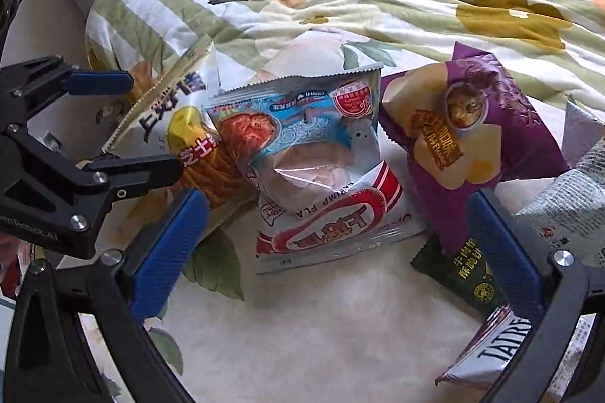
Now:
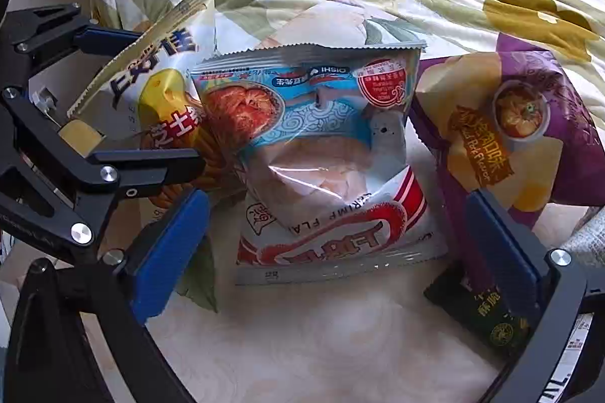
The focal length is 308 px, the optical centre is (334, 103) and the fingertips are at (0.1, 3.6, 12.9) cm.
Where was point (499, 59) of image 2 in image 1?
[445, 67]
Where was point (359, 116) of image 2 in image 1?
[337, 126]
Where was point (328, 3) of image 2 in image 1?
[309, 32]
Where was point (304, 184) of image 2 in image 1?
[301, 180]
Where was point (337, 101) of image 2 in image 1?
[319, 116]
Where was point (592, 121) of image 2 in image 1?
[533, 106]
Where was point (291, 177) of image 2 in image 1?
[291, 175]
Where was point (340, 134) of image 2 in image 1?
[324, 140]
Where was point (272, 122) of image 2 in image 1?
[273, 138]
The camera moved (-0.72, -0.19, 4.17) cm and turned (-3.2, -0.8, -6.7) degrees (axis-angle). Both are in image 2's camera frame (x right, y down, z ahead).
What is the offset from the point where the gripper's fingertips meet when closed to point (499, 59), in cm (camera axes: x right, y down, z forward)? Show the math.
Match in image 1: (445, 67)
Lens distortion: too large to triangulate
Depth ≈ 13.8 cm
Right of the camera ≈ 8.3 cm
Down from the camera ≈ -2.2 cm
From the fingertips = (right, down, depth) − fingertips = (8.3, -2.2, 13.8) − (0.1, 3.6, 12.9) = (8.2, -5.8, 0.9) cm
Between the fingers? no
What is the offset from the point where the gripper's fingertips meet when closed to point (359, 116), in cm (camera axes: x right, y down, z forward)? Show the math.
Match in image 1: (337, 126)
Lens distortion: small
Without the rotation = (337, 126) rotated by (3.2, 0.8, 6.7) degrees = (340, 109)
Parallax in x = 340 − 359 = -19 px
Pixels from centre = 340 − 334 = 6 px
Depth = (focal length × move right − pixels from centre × move ahead) / parallax = (308 × (-0.72) − 6 × 4.17) / (-19) = (-221.76 − 25.02) / (-19) = -246.78 / (-19) = 13.0 cm
Right of the camera = (x − centre x) × depth / focal length = (359 − 334) × 13.0 / 308 = 1.1 cm
Down from the camera = (y − centre y) × depth / focal length = (116 − 103) × 13.0 / 308 = 0.5 cm
From the fingertips = (right, down, depth) − fingertips = (1.1, 0.5, 13.0) − (0.1, 3.6, 12.9) = (1.0, -3.1, 0.1) cm
Between the fingers? no
